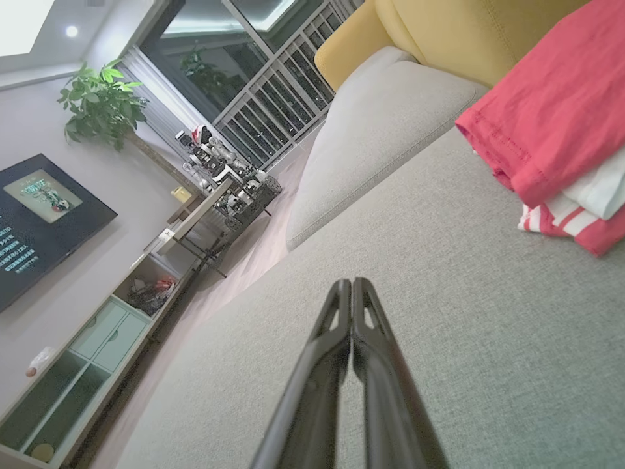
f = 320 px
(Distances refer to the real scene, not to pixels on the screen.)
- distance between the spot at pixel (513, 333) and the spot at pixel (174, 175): 12.7 feet.
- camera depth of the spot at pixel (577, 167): 0.5 feet.
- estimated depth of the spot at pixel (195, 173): 10.4 feet.
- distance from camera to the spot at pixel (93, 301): 8.0 feet.
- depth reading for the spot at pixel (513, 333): 0.5 feet.
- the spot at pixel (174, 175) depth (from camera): 11.9 feet.
